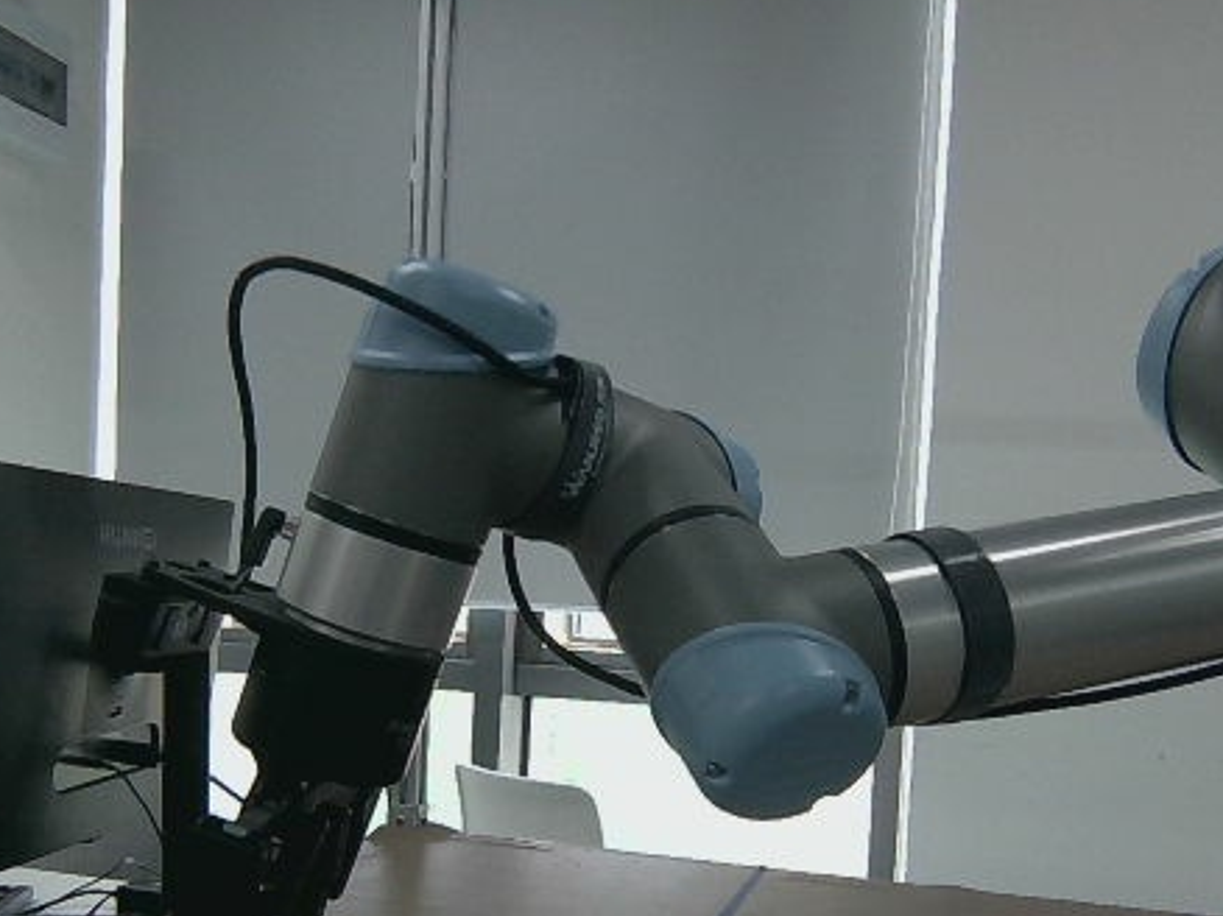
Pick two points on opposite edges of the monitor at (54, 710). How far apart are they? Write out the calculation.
True size ≈ 31.9 cm
Opposite edges: (38, 863), (79, 474)
Apparent size = √((79 - 38)² + (863 - 474)²) = 391 px
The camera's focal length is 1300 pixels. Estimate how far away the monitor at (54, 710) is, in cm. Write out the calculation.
Distance = focal length × true size / apparent size = 1300 × 31.9 / 391 = 106.1 cm
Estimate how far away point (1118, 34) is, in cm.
234.0
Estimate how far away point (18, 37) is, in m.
2.446
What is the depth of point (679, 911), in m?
1.102
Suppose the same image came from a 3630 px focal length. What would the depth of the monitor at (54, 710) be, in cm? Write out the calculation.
Distance = focal length × true size / apparent size = 3630 × 31.9 / 391 = 296.2 cm
